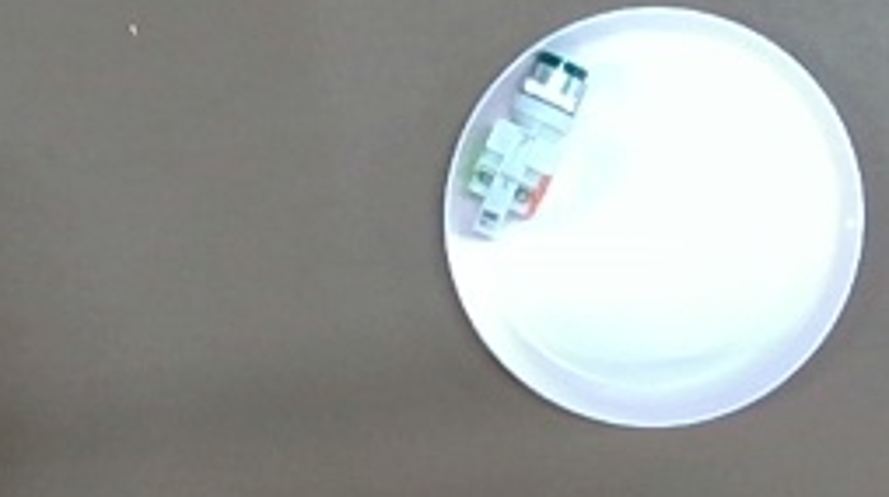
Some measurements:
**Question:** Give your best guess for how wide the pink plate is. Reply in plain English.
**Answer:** Probably around 18.6 centimeters.

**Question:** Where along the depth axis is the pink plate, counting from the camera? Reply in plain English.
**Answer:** Roughly 61.0 centimeters.

